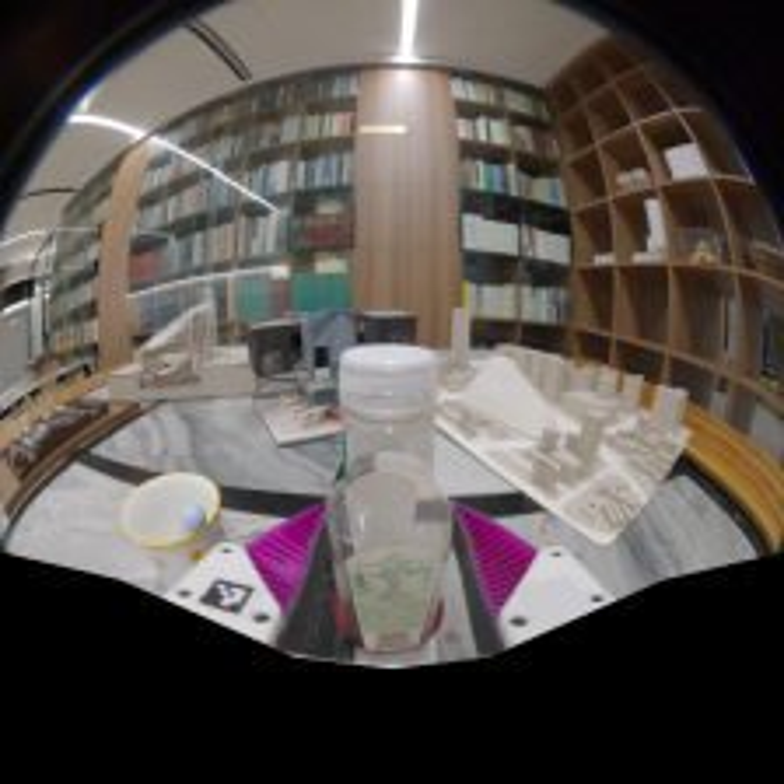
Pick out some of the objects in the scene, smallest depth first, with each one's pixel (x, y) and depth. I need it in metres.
light blue ball: [190, 516]; 0.154 m
white cup: [148, 516]; 0.185 m
white architectural model: [572, 439]; 0.430 m
white architectural model: [288, 418]; 0.579 m
white architectural model: [183, 358]; 0.674 m
wooden shelf: [645, 362]; 1.584 m
wooden shelf: [586, 180]; 1.670 m
wooden shelf: [593, 236]; 1.830 m
bookcase: [516, 229]; 1.901 m

